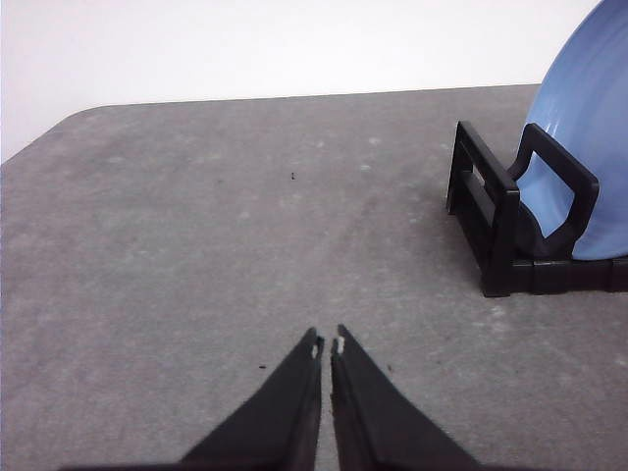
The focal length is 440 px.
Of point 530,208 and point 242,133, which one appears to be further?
point 242,133

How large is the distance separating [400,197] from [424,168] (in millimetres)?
70

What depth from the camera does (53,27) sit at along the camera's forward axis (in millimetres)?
637

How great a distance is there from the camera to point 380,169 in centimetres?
46.8

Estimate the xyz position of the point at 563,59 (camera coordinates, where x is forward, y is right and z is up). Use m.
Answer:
(0.368, 0.195, 0.144)

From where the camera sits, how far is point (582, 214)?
276mm

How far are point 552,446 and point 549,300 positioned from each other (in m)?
0.11

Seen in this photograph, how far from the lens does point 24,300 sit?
317 mm

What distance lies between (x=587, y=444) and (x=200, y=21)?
0.66 metres

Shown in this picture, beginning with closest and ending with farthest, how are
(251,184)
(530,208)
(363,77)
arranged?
(530,208) → (251,184) → (363,77)

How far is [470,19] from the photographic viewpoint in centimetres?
64.2

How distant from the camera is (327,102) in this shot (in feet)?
2.18

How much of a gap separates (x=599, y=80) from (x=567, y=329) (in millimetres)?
199

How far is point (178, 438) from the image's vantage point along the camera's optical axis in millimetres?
223

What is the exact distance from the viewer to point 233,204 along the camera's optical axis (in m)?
0.42

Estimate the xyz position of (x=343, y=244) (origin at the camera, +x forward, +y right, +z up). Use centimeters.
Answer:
(35.6, 1.4, -0.8)

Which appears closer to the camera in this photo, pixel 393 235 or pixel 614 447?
pixel 614 447

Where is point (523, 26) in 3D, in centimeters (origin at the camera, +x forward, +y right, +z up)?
(64.9, 28.5, 30.1)

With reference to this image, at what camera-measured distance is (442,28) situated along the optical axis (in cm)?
64.8

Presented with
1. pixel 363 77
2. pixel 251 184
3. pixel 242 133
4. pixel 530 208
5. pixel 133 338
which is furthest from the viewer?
pixel 363 77

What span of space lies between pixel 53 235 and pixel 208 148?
0.20 meters

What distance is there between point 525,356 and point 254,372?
0.15 meters

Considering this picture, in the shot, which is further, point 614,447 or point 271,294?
point 271,294
